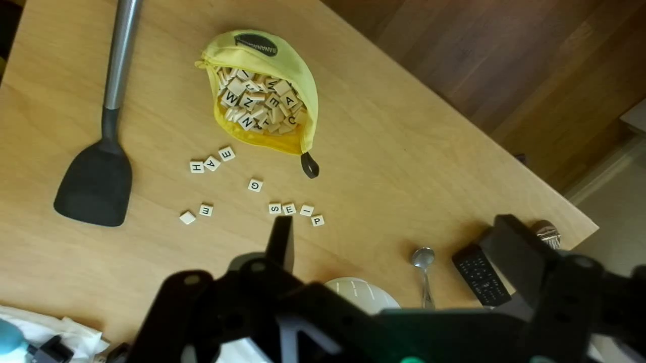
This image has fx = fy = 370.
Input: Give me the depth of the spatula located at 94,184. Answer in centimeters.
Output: 53
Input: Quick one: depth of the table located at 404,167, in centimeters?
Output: 58
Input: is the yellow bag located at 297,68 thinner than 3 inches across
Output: no
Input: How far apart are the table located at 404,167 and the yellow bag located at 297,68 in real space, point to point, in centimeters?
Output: 23
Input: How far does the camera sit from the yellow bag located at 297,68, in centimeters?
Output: 45
